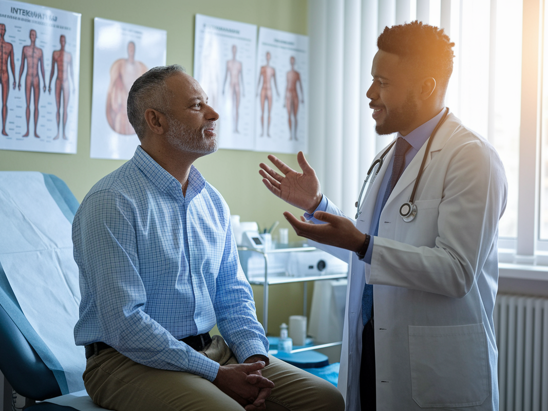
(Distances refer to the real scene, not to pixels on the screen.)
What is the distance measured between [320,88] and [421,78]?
1707 mm

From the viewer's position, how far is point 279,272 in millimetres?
2642

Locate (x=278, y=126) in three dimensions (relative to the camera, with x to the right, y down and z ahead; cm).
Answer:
(2, -46, 314)

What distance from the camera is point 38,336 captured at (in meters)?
1.65

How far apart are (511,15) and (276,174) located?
155cm

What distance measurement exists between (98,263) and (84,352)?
21.5 inches

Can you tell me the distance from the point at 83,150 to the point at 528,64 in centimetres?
207

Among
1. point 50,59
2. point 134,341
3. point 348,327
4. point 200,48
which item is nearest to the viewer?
point 134,341

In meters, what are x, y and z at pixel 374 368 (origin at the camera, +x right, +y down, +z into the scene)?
(0.30, 0.48, 1.56)

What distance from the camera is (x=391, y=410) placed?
1.42m

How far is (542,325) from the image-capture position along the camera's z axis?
235 cm

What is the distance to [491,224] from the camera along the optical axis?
53.4 inches

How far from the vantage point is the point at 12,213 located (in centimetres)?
197

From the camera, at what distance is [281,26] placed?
3144 mm

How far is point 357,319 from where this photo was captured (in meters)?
1.61

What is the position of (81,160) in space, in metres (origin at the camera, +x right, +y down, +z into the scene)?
(-0.89, -0.21, 2.46)

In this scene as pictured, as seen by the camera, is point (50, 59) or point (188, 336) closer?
point (188, 336)

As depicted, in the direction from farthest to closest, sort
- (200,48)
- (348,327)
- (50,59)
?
(200,48)
(50,59)
(348,327)

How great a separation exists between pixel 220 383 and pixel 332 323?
5.32ft

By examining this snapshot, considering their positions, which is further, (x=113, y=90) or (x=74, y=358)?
(x=113, y=90)

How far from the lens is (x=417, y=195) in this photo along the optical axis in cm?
146

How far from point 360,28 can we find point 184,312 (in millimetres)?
2143
